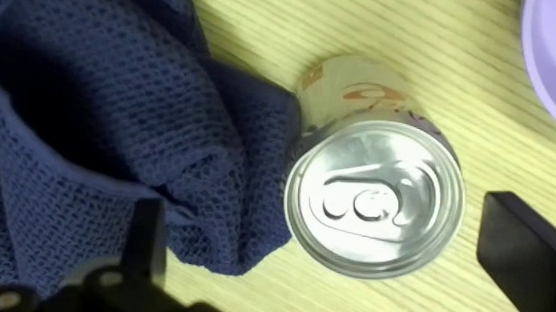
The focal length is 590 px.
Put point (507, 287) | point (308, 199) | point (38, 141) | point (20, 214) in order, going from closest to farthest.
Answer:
point (507, 287), point (308, 199), point (38, 141), point (20, 214)

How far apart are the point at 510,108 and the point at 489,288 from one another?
92mm

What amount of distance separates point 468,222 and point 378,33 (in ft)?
0.332

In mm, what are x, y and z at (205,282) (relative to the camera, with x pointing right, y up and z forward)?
(-40, -69, 316)

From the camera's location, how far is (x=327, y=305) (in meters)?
0.316

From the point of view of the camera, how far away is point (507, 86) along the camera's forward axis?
0.270m

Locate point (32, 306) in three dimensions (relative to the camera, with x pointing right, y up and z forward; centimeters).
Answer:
(-4.5, -2.8, 10.3)

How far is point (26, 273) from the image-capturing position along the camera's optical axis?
0.257 m

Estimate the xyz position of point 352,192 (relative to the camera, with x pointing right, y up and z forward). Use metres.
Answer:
(0.022, -0.011, 0.179)

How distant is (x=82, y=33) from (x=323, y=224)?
12.6cm

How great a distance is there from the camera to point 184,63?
0.788 ft

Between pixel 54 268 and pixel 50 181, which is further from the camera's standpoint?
pixel 54 268

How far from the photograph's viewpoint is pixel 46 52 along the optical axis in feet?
0.765

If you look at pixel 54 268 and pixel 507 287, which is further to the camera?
pixel 54 268

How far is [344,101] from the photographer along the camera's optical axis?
194 mm

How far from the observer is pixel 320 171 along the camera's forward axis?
180mm

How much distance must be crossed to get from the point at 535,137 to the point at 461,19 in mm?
64

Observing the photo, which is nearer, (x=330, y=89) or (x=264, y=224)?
(x=330, y=89)

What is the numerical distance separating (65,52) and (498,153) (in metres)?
0.197

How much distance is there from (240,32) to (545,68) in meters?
0.128

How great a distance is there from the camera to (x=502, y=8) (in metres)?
0.258

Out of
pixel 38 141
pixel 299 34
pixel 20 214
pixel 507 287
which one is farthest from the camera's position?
pixel 299 34

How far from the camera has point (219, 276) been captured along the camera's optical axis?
12.37 inches
